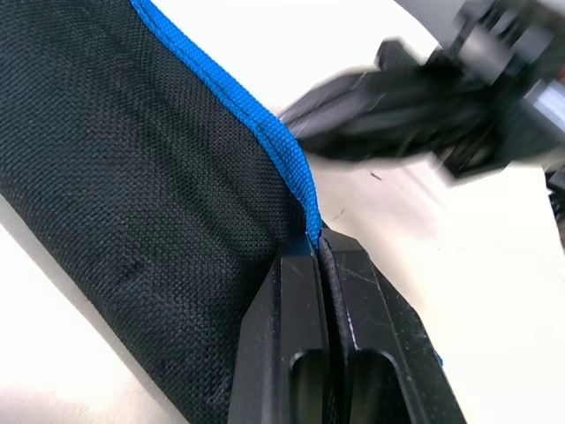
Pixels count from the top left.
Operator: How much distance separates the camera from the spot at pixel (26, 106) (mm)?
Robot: 85
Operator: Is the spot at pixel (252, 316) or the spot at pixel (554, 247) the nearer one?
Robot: spot at pixel (252, 316)
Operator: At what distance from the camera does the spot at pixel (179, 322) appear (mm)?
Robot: 75
